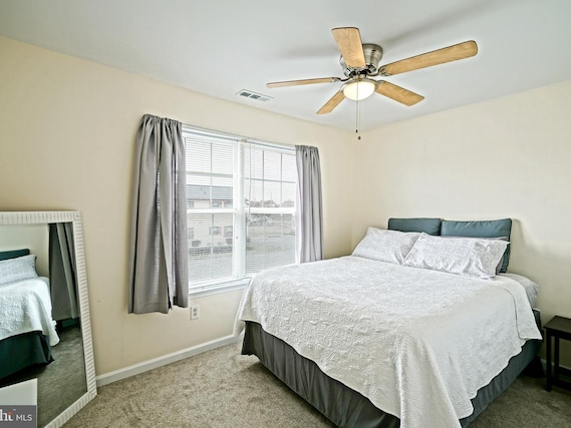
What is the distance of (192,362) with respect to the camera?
2.54 metres

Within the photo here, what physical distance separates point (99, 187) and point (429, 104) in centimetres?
313

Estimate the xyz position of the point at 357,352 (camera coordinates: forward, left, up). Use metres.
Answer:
(1.52, -0.39, -0.74)

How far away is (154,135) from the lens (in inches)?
93.5

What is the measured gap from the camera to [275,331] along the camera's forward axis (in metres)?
2.10

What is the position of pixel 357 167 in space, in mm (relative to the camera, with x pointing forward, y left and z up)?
(4033, -1030, 656)

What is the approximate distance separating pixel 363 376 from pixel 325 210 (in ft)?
8.03

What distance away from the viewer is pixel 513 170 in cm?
261

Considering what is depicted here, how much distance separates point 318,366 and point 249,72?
219 cm

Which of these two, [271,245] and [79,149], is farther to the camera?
[271,245]

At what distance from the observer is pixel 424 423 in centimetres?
125

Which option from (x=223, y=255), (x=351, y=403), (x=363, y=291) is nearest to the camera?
(x=351, y=403)

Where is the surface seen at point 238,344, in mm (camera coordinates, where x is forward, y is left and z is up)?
(2889, 476, -1323)

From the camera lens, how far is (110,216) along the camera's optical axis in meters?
2.27

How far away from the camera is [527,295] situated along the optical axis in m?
2.28

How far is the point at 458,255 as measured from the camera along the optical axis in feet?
8.16

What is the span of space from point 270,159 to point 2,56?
7.28 feet

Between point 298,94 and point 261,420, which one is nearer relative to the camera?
point 261,420

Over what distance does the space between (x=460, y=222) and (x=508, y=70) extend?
1.40 metres

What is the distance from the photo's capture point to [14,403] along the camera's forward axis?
131 cm

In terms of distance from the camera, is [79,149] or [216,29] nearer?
[216,29]

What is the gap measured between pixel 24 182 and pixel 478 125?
385 cm

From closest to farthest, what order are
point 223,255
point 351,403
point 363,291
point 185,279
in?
point 351,403, point 363,291, point 185,279, point 223,255
